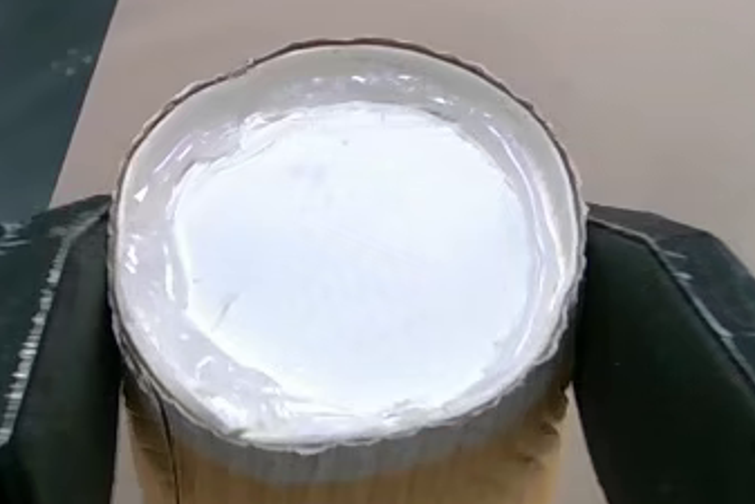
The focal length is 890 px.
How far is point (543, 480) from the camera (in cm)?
9.7
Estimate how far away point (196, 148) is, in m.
0.10
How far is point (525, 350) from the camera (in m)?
0.08
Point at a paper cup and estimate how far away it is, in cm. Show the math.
Position in the image: (350, 245)
Endpoints: (117, 325), (567, 325)
Apparent span = 567 - 117 = 450 px
Physical span ≈ 4.4 cm
Depth = focal length × physical span / apparent span = 890 × 4.4 / 450 = 8.7 cm
